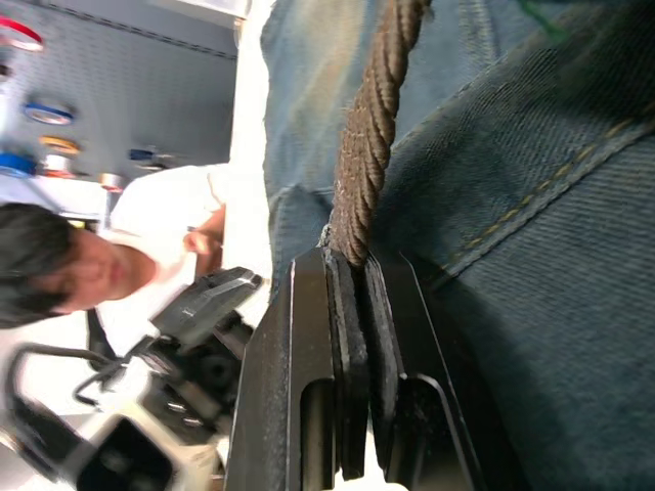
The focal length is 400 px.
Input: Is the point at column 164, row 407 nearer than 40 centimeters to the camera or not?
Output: Yes
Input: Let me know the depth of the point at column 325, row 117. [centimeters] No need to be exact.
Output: 26 centimeters from the camera.
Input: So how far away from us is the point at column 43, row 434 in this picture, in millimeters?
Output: Estimated at 151 millimeters.
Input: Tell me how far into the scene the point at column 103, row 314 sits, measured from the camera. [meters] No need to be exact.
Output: 0.87 meters, roughly.
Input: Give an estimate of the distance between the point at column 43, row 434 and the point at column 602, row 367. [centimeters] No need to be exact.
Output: Just about 18 centimeters.
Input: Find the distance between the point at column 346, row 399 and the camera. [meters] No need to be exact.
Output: 0.06 meters, roughly.
